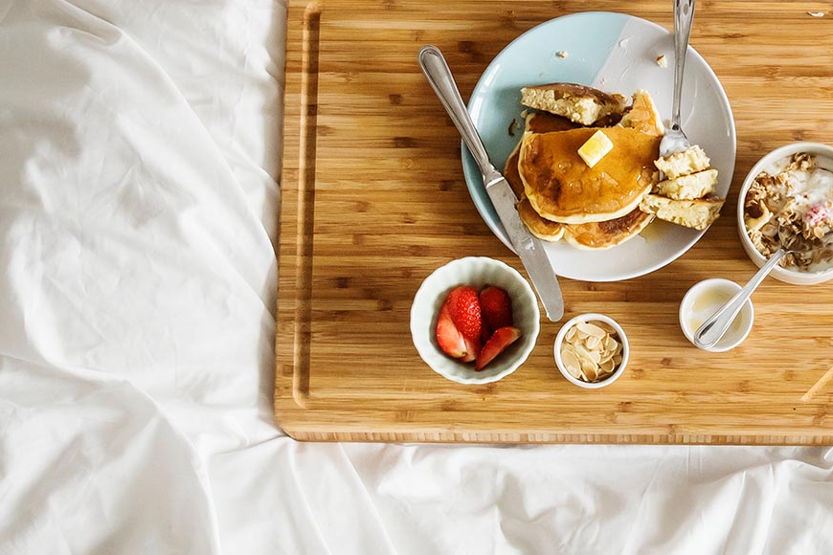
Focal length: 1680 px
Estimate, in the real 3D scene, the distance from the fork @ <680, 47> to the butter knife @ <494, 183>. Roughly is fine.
17 cm
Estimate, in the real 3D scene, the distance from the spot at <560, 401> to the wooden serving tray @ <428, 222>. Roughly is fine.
16 cm
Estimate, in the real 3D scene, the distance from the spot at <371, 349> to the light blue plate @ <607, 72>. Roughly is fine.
27 cm
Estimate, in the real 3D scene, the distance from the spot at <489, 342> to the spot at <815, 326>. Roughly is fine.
24 cm
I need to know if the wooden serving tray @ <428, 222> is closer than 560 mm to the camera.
No
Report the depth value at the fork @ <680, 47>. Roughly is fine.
123 cm
